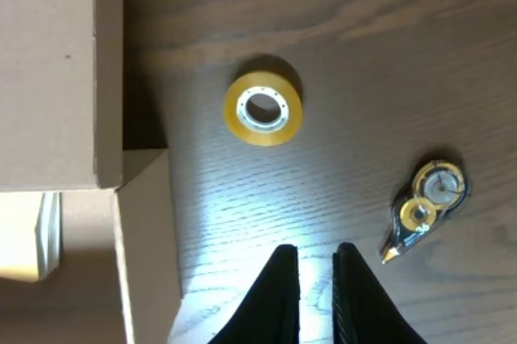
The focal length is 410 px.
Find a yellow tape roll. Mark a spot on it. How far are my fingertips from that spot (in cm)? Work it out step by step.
Where the fingertips would meet: pixel (314, 275), depth ≈ 9.5 cm
Yellow tape roll: pixel (264, 132), depth ≈ 29.9 cm
Forward = object depth - fingertip depth = 29.9 - 9.5 = 20.4 cm
Right of the fingertips ≈ -3.7 cm
Down from the fingertips ≈ -2.9 cm
Total distance = √(forward² + right² + down²) = √(20.4² + (-3.7)² + (-2.9)²) = 20.9 cm
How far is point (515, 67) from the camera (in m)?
0.320
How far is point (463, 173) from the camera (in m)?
0.331
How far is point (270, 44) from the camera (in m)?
0.304
